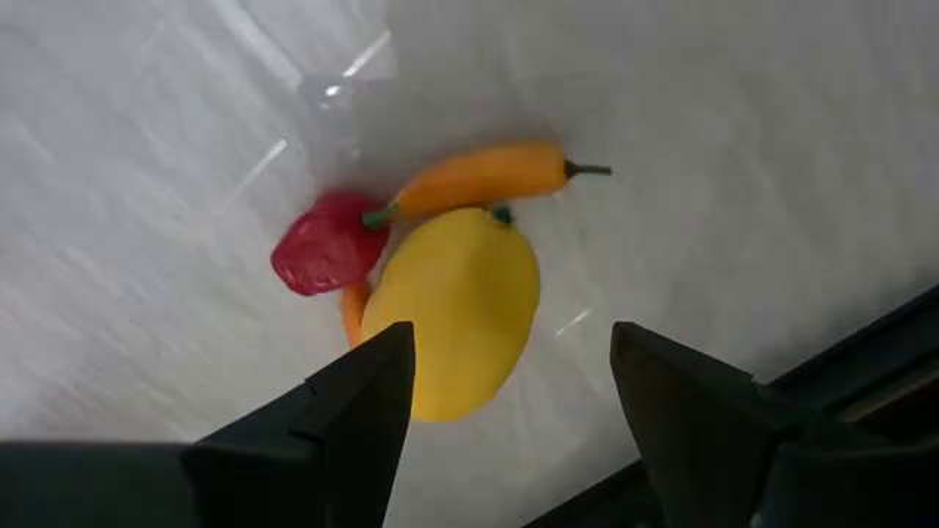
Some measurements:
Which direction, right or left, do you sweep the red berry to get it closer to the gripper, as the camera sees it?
Right
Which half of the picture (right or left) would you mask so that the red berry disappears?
Left
